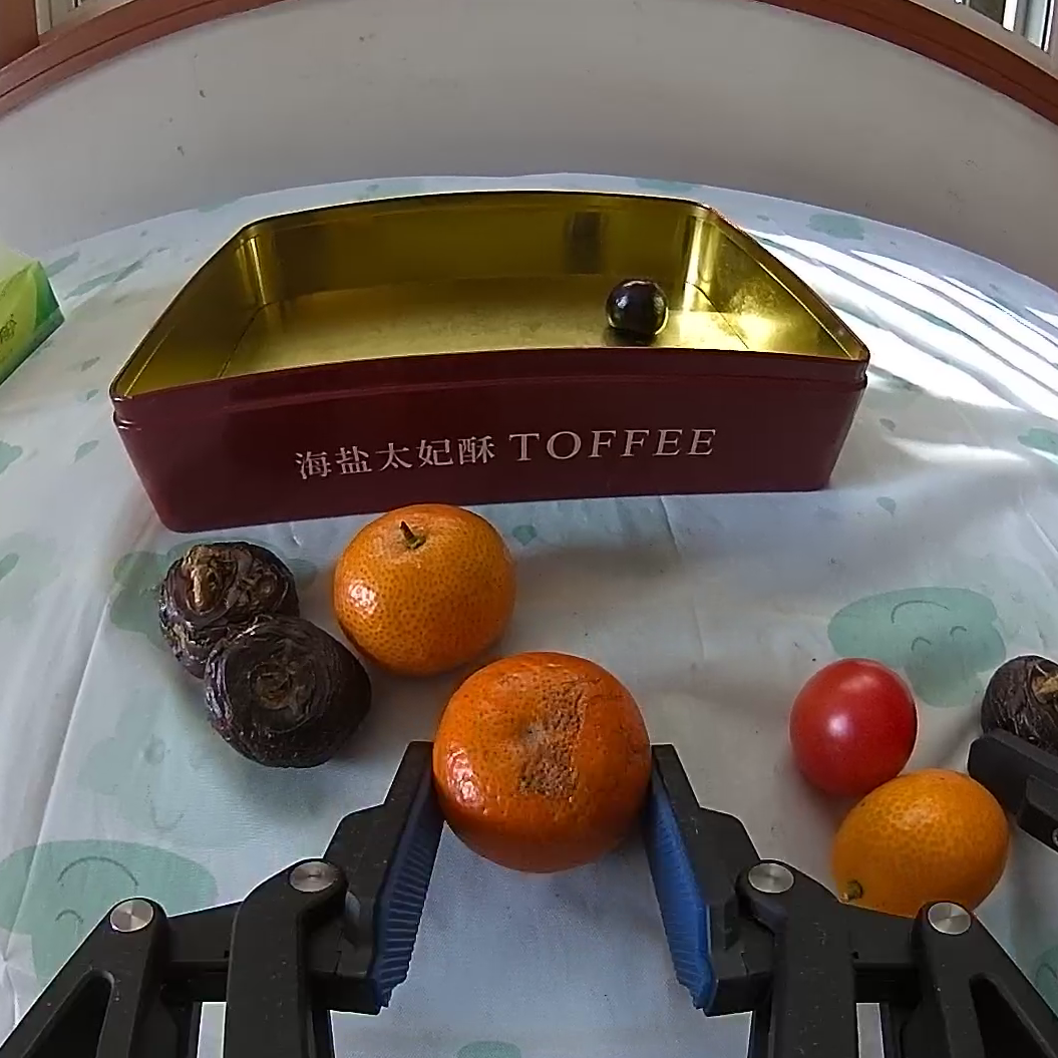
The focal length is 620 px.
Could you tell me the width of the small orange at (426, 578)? 4 cm
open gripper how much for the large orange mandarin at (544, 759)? 4 cm
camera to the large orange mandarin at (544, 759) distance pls 10 cm
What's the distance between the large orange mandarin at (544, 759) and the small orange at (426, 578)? 5 cm
